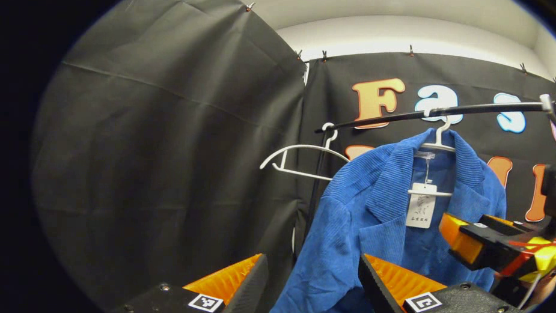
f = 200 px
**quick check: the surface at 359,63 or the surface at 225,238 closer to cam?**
surface at 225,238

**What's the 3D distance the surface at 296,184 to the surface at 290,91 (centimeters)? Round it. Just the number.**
62

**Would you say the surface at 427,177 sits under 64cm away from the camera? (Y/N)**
Y

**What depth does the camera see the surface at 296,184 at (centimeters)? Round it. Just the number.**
108

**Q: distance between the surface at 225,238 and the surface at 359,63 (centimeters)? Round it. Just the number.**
125

